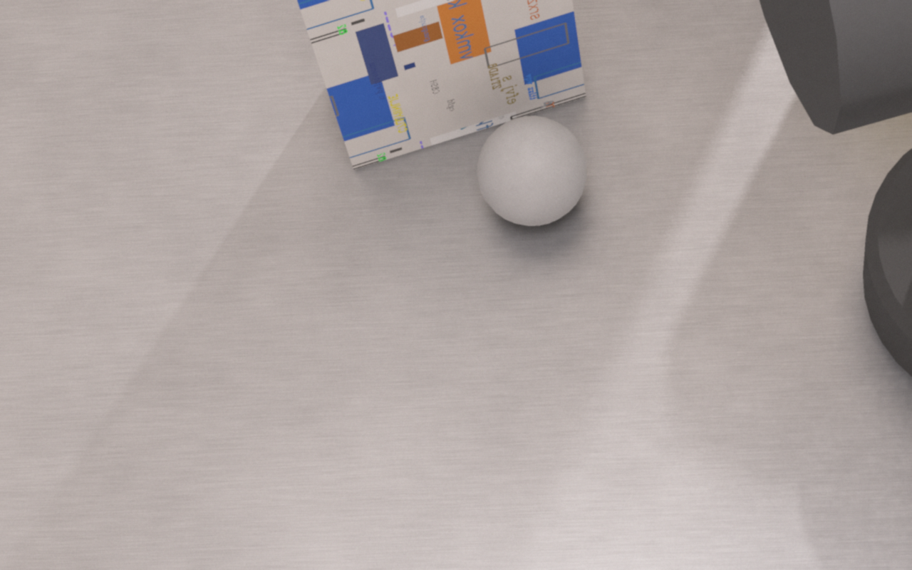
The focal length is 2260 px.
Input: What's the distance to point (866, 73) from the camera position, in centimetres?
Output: 42.4
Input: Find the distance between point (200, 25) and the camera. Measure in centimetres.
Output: 89.0
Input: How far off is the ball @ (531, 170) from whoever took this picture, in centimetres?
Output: 79.8
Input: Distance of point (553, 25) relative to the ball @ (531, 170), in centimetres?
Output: 5.3
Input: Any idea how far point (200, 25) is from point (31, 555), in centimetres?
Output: 22.4
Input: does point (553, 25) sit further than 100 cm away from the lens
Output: No
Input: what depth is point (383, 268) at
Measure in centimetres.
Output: 83.0
